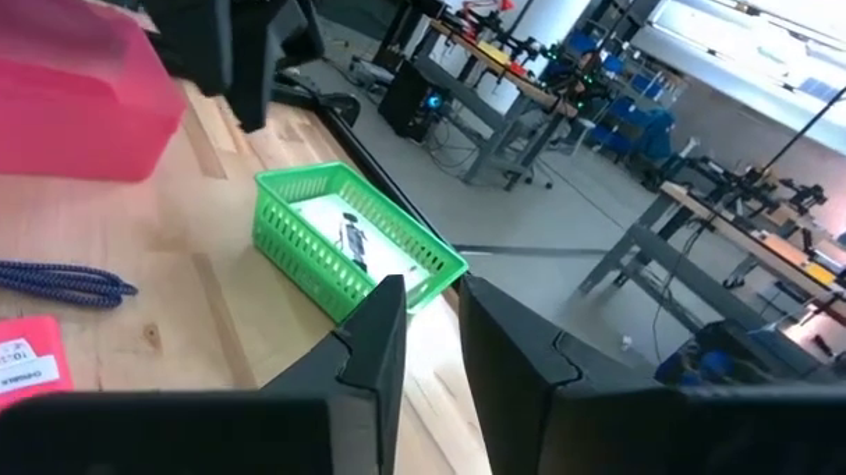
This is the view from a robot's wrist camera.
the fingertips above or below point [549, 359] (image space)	above
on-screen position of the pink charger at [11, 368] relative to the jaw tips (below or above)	below
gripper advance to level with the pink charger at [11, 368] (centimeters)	4.7
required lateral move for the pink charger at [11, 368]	left
